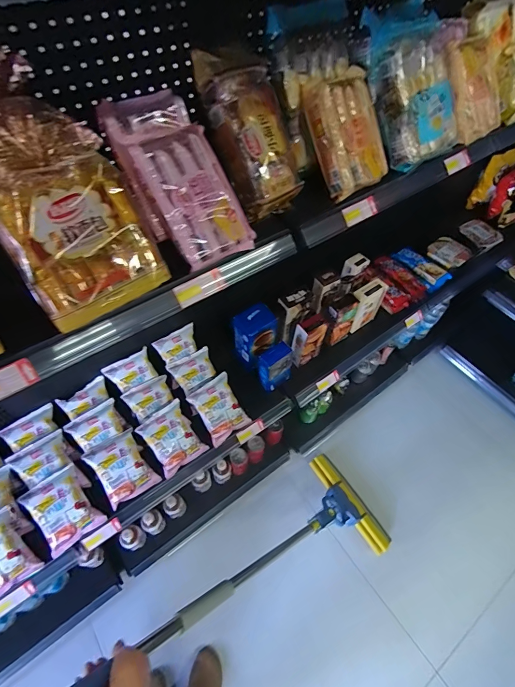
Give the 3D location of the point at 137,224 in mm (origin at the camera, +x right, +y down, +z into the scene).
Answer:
(-183, -182, 548)

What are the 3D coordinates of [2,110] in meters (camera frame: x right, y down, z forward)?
(-0.332, -0.303, 0.468)

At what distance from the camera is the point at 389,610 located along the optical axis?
3.918 ft

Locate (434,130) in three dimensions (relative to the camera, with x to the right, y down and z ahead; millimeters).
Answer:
(385, -465, 784)

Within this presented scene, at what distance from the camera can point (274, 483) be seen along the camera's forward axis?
4.485 ft

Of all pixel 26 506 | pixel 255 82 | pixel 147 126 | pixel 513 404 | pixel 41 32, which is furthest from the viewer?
pixel 513 404

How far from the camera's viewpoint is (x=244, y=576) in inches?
30.56

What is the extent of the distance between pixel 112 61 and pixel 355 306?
84.2 centimetres

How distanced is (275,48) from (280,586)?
1480mm

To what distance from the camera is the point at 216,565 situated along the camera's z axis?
1231 mm

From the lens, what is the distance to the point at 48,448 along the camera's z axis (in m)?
0.924

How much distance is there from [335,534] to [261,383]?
1.904 feet

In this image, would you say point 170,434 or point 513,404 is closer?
point 170,434

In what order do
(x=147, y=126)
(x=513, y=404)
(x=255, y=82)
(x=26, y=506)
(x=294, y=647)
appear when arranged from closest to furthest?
(x=147, y=126), (x=255, y=82), (x=26, y=506), (x=294, y=647), (x=513, y=404)

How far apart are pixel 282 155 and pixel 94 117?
30.9cm

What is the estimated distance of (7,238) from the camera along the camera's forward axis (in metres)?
0.461

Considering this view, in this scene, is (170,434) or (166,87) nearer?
(166,87)

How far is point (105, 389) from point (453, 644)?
52.15 inches

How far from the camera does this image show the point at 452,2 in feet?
2.787

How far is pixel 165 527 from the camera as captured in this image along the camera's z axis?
1.186m

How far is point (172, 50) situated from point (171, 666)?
5.049 feet

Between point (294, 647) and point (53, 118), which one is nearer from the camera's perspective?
point (53, 118)

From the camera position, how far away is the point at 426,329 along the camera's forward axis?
1.598 meters
